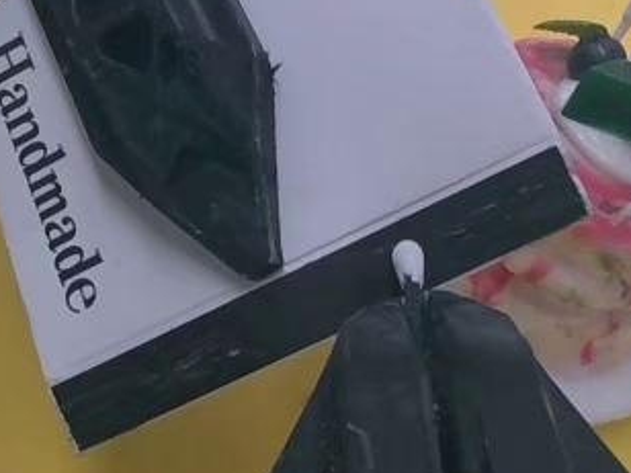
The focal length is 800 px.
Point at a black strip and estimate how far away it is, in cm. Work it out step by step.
Pixel: (517, 207)
Edge pixels: (66, 421), (571, 181)
Size in pixels = √((571 − 66)² + (421 − 181)²) = 559 px
Real size ≈ 7.7 cm
Distance from the camera = focal length × real size / size in pixels = 800 × 7.7 / 559 = 11.0 cm
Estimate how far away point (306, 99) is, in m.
0.109
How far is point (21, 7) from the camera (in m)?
0.123
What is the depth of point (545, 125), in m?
0.102
